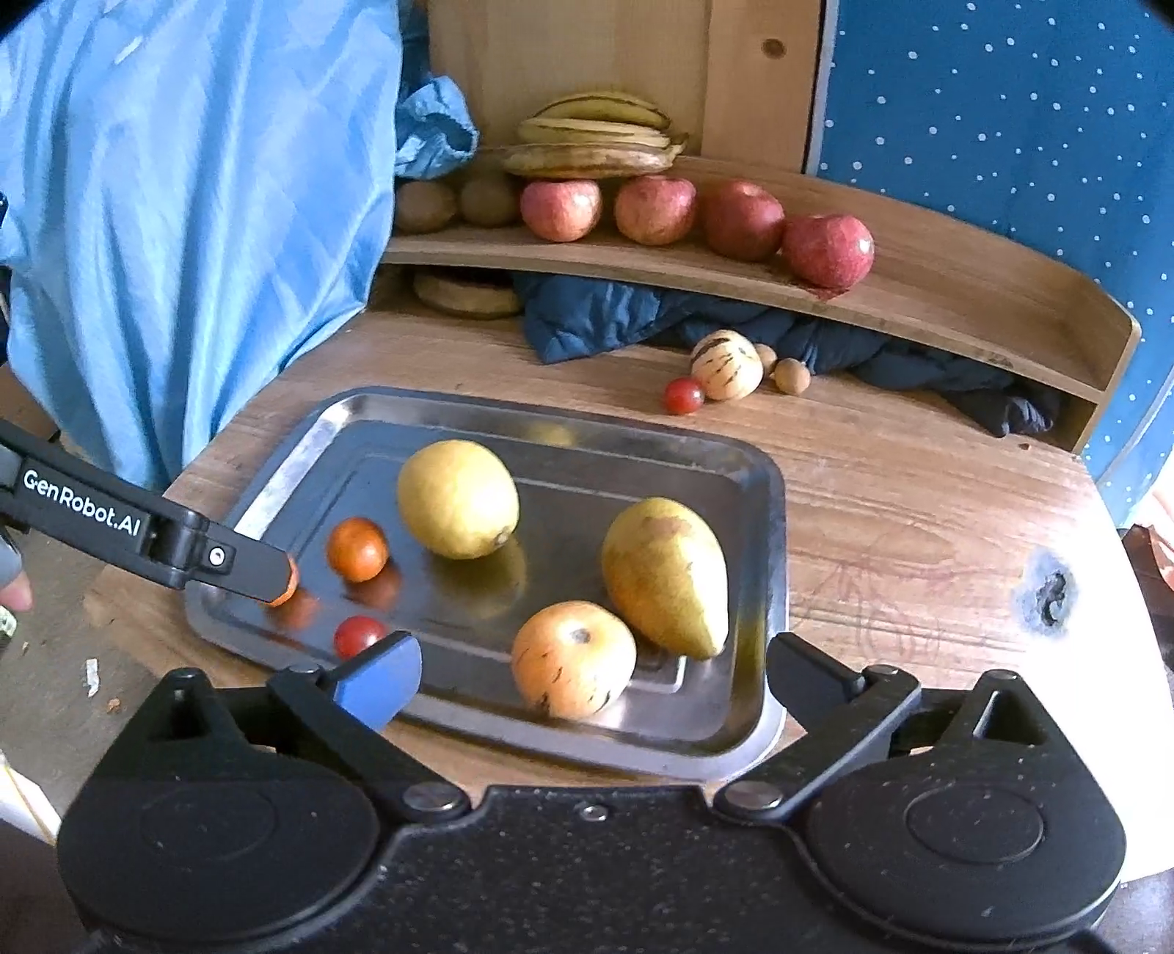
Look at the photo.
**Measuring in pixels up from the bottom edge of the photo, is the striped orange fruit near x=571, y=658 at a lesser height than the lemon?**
Yes.

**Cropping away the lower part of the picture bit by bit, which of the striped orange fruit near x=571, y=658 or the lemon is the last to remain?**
The lemon.

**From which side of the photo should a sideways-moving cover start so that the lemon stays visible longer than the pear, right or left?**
Right.

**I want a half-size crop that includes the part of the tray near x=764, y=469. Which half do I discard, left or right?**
Left.

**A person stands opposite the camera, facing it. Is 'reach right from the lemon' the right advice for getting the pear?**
No.

